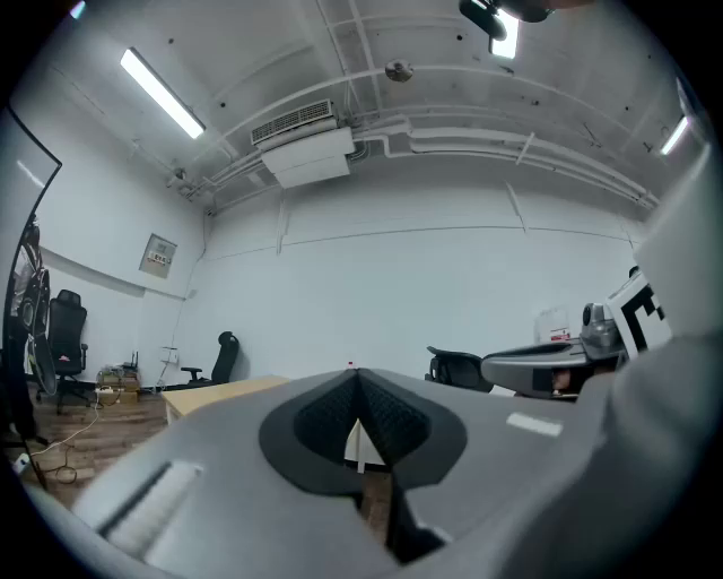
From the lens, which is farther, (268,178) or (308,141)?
(268,178)

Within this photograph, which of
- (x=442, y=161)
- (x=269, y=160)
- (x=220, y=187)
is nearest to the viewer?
(x=269, y=160)

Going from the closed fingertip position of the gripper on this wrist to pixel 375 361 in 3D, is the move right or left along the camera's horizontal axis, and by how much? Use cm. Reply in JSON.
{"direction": "right", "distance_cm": 12.7}

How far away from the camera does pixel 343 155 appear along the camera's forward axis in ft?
4.990

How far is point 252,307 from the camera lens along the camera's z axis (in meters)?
1.747

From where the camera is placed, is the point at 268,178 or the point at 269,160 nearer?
the point at 269,160

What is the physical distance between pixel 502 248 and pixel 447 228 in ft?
1.863

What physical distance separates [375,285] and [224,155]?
2.716 meters

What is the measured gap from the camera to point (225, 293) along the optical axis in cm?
192.0

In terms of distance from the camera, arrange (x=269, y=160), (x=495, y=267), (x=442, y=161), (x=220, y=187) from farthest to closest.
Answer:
1. (x=220, y=187)
2. (x=442, y=161)
3. (x=269, y=160)
4. (x=495, y=267)

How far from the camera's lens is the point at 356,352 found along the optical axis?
53.99 inches

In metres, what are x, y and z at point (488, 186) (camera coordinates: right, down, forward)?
(1.523, -1.186, 1.546)

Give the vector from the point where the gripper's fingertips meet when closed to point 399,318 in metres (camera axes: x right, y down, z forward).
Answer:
(0.326, 0.208, 1.266)

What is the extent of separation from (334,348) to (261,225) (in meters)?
1.920

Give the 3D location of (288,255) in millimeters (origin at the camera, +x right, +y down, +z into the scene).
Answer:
(-795, -360, 1831)

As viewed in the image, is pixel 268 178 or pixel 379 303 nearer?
pixel 379 303

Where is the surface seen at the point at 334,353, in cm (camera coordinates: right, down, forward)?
(-20.7, 57.5, 140.5)

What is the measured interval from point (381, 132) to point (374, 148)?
641 millimetres

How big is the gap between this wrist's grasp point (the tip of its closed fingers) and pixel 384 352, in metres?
1.319

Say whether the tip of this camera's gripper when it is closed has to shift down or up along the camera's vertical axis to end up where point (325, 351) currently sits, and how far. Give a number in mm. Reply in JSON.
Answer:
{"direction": "down", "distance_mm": 512}

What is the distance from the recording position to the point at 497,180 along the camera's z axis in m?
1.541

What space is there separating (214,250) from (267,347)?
200.3cm

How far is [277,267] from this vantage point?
1817mm

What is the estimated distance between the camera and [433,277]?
55.47 inches

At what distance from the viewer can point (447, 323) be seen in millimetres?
1276

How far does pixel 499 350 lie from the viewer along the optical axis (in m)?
1.116

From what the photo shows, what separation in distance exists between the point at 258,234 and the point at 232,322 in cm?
119.5
